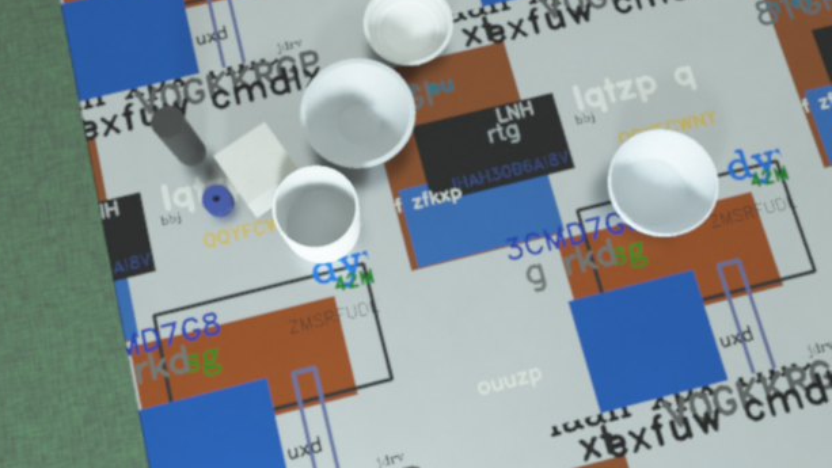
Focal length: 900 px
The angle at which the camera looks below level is 79 degrees.
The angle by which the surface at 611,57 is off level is 0 degrees.
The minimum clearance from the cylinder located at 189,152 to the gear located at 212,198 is 2.9 cm.
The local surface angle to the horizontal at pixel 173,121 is 0 degrees.
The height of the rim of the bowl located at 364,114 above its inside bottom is 3.4 cm.
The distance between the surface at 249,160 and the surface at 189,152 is 5.7 cm.
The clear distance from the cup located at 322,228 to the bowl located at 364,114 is 1.3 cm.
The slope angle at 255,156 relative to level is 0 degrees.
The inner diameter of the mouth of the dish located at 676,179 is 9.0 cm.
